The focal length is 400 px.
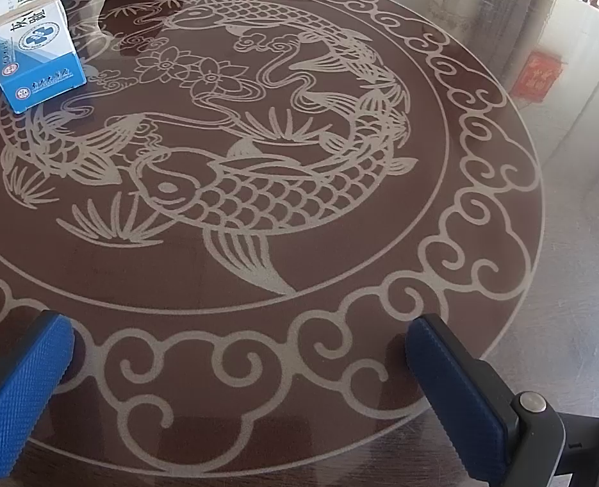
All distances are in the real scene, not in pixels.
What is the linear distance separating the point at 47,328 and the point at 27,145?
3.93 inches

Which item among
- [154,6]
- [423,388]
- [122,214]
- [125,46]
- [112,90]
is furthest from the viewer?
[154,6]

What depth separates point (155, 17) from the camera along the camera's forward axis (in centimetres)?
20.5

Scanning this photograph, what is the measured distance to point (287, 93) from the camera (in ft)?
0.58

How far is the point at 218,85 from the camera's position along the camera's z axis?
17.5 centimetres

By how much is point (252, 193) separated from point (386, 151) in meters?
0.06

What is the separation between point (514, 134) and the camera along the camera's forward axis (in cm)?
18.9

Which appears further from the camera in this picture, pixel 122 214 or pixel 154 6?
pixel 154 6

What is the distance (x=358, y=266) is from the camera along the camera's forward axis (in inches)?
5.36

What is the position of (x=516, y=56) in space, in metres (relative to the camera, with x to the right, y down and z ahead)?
(0.170, -0.132, 0.241)

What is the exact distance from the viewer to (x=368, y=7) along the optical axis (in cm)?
24.1

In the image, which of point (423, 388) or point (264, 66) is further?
point (264, 66)

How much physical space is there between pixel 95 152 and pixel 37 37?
0.263 ft

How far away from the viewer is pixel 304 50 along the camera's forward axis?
19.9cm

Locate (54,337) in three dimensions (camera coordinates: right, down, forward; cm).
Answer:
(-6.8, 2.9, 9.5)

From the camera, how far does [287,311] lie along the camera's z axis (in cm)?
12.5

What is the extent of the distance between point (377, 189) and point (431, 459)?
0.10 meters

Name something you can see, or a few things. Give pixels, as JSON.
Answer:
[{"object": "table", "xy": [583, 122]}]
